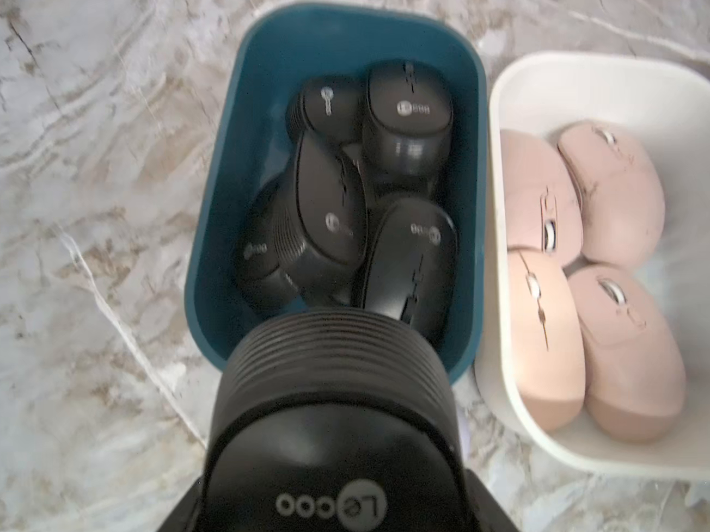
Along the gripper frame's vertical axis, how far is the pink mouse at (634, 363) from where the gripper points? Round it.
5 cm down
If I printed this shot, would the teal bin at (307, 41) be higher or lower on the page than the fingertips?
Higher
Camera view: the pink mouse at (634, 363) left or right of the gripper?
Right
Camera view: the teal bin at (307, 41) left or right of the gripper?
Left
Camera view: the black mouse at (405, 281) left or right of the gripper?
Right
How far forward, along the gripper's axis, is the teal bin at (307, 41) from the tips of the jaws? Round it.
25 cm
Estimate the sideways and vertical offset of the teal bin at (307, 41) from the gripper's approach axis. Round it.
1 cm left and 12 cm up
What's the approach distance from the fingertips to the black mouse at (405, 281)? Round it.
13 cm
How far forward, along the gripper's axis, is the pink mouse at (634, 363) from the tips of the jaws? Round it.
12 cm
